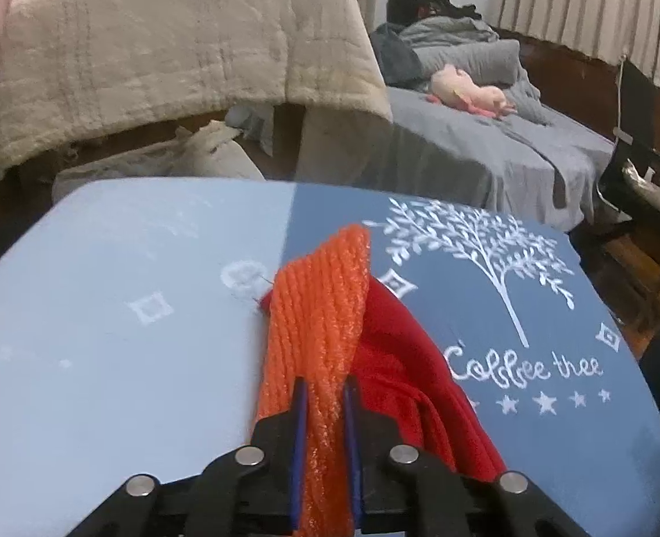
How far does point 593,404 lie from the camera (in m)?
0.174

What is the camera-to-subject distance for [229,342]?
0.192 meters

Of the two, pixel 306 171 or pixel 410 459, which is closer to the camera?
pixel 410 459

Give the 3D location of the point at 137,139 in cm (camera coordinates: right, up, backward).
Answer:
(-115.3, 79.7, -182.9)

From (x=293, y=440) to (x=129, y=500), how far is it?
1.75 inches

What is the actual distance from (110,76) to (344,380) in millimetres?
533

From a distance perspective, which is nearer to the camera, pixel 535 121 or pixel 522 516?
pixel 522 516

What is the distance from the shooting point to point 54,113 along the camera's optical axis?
37.3cm

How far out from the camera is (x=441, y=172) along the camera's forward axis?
81.2 centimetres

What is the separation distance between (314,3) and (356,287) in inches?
21.75

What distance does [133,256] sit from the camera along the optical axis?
0.799 ft

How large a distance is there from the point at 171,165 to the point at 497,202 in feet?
4.683

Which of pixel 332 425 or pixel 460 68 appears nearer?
pixel 332 425

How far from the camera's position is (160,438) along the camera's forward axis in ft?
0.460

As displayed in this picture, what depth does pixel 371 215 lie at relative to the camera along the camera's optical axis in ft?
1.045

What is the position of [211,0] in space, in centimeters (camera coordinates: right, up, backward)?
(-17.1, 40.1, -39.5)

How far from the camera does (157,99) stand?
450 mm

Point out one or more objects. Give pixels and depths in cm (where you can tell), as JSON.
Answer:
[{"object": "table", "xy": [63, 364], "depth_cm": 16.1}, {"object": "orange foam net", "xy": [316, 341]}, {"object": "red cloth", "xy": [406, 358], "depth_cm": 17.5}]
